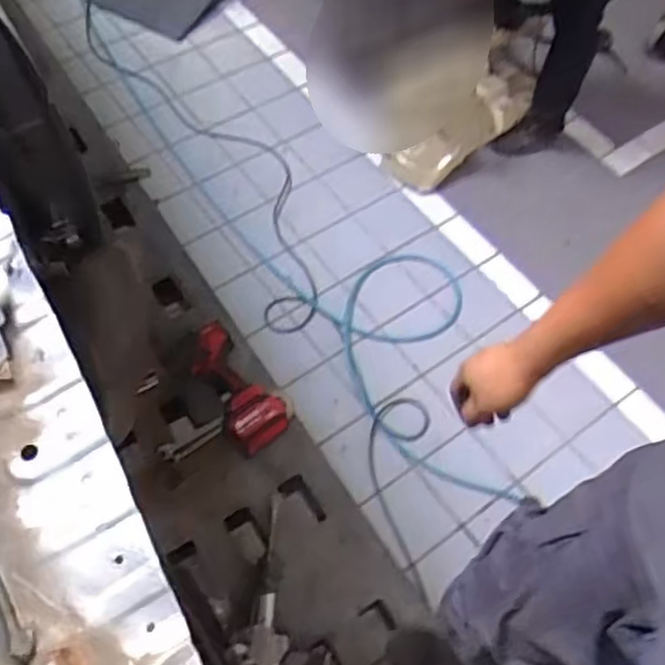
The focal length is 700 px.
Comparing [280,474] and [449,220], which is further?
[449,220]

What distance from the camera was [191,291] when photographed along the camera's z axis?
6.026ft

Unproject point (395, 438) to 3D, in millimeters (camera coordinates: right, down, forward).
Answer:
(200, 336, 2206)

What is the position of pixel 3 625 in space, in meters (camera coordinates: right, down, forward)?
(-0.167, 0.148, 0.353)

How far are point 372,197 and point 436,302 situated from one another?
1.884 ft

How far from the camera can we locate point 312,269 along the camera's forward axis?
8.577ft

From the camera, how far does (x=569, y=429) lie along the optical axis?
225.2 cm

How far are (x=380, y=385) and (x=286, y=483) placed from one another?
0.887 meters

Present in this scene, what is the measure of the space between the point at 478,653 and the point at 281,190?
2314 mm

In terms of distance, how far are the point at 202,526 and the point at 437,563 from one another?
0.831 meters

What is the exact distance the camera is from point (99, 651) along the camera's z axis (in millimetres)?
353

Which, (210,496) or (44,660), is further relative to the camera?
(210,496)

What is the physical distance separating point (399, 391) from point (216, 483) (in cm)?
98.9

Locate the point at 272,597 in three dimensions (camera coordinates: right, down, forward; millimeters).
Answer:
(-110, 484, 1273)

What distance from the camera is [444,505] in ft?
6.857

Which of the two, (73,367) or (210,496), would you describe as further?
(210,496)

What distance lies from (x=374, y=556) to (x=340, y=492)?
0.505ft

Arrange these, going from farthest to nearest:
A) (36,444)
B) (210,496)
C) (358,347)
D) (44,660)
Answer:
(358,347) > (210,496) > (36,444) > (44,660)

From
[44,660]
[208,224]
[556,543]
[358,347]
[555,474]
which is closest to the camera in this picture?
[44,660]

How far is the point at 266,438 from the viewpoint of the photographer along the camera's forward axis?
1490 millimetres

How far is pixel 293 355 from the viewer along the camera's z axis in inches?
92.27

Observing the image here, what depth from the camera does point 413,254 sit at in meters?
2.684

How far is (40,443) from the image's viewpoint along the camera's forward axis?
39.4 centimetres
